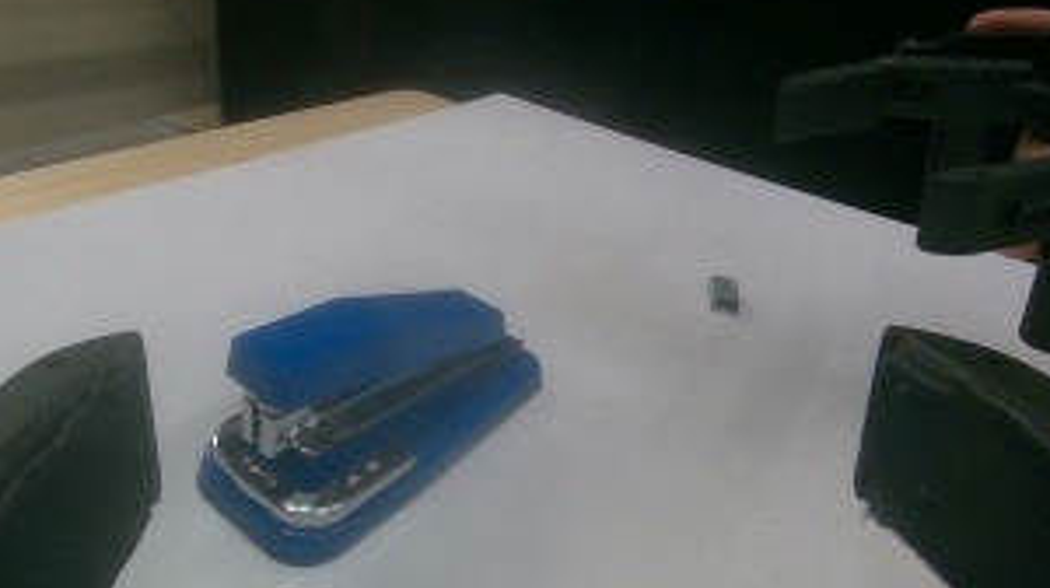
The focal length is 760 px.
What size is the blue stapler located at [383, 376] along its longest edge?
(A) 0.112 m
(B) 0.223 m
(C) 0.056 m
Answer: A
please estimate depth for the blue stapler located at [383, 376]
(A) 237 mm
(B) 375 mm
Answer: A
